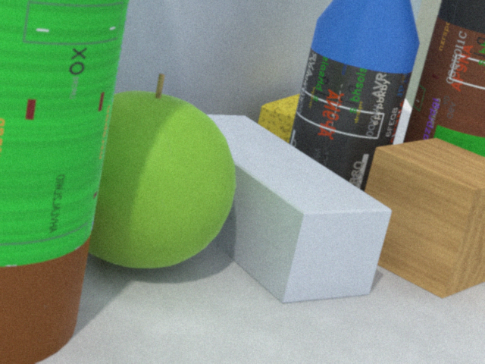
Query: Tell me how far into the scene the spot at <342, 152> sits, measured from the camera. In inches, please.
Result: Roughly 19.6 inches
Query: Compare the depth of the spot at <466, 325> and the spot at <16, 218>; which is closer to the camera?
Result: The spot at <16, 218>
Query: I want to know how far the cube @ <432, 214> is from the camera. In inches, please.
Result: Roughly 17.8 inches
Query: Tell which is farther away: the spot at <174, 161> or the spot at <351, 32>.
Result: The spot at <351, 32>
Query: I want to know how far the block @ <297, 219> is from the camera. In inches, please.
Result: Roughly 15.8 inches
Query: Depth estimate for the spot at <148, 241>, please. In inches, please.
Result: Roughly 15.2 inches
